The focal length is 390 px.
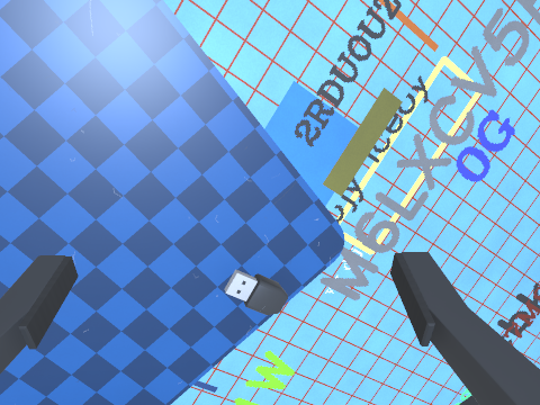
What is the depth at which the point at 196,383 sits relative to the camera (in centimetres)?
21.0

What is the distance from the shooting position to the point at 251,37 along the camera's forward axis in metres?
0.170

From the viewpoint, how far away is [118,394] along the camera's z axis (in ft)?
0.652

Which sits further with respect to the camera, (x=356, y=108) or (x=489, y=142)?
(x=489, y=142)

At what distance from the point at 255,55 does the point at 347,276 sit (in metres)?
0.124

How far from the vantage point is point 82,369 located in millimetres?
190

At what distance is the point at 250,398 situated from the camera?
0.222 m

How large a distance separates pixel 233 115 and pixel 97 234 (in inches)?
3.22

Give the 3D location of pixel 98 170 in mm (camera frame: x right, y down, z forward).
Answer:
(-74, -14, 167)

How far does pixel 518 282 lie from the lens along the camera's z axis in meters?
0.254

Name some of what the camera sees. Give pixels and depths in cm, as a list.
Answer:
- USB stick (257, 293): 19.2 cm

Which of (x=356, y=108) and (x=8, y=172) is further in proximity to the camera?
(x=356, y=108)

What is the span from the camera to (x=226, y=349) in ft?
0.685

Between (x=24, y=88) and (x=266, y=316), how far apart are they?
154 millimetres

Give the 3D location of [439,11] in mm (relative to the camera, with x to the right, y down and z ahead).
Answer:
(81, -92, 190)

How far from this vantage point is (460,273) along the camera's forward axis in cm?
23.9

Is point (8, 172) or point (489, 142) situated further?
point (489, 142)

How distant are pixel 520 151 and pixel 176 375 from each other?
0.744 ft
